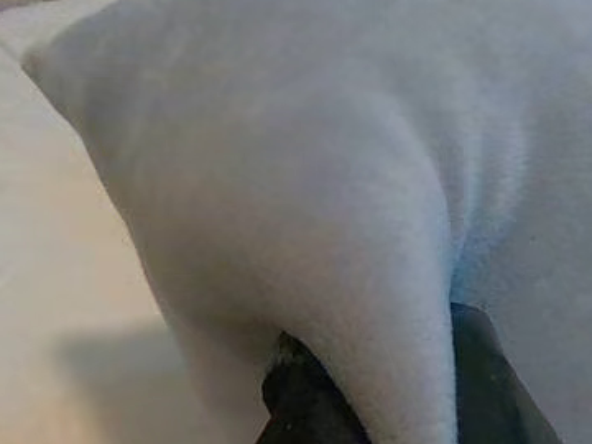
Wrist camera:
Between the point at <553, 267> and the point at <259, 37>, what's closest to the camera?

The point at <553, 267>.

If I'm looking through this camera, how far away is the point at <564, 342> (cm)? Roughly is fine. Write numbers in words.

Ten centimetres.

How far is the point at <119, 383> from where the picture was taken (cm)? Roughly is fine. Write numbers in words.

Thirty-nine centimetres.

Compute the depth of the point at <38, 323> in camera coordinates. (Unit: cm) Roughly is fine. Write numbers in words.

Forty-four centimetres.

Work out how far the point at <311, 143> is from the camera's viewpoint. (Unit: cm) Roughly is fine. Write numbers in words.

Nine centimetres.

